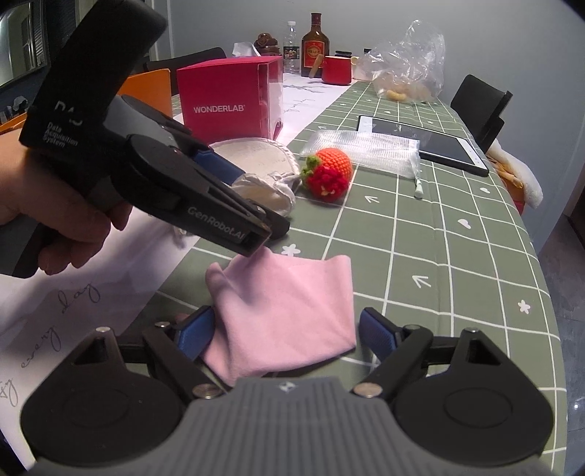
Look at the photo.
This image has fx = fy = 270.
range to the surface at (x=375, y=296) - 17 cm
range to the surface at (x=495, y=112) - 42 cm
range to the surface at (x=114, y=47) - 6 cm
range to the surface at (x=476, y=188) - 29 cm
range to the surface at (x=68, y=287) - 17 cm
